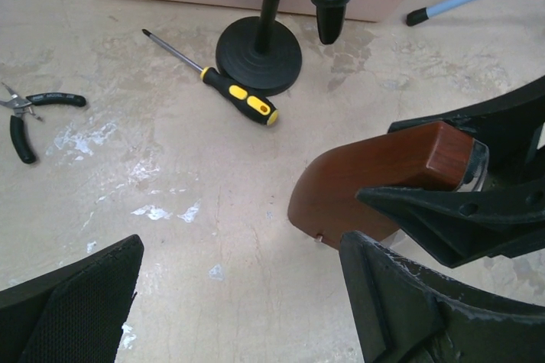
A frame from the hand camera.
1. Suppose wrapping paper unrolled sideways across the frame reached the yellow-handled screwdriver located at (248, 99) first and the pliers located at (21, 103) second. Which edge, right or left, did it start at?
right
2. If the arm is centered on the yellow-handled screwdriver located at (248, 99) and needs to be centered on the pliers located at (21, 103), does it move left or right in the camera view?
left
